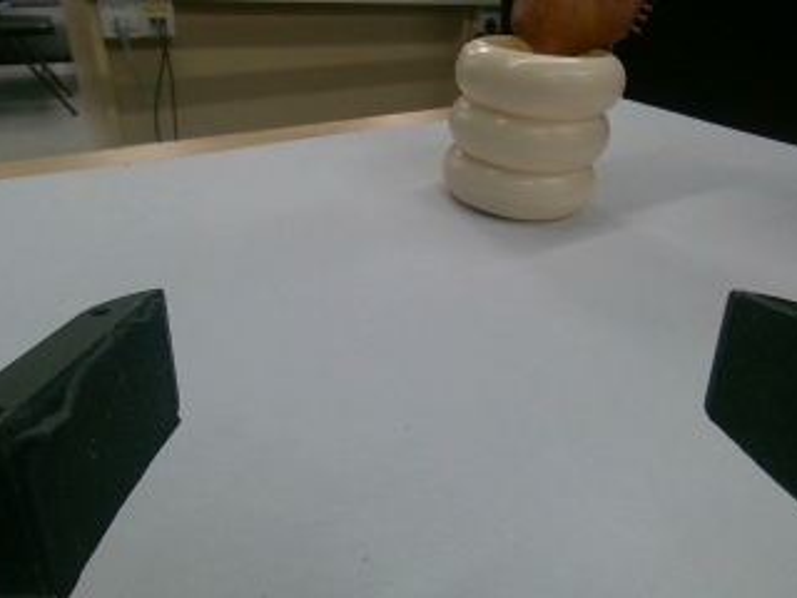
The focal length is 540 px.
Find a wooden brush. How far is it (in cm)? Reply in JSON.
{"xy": [569, 28], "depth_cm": 32.6}
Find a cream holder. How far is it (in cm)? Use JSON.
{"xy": [529, 120], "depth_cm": 31.9}
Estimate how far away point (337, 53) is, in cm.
159.6
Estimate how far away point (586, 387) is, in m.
0.22
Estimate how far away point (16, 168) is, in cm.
41.1
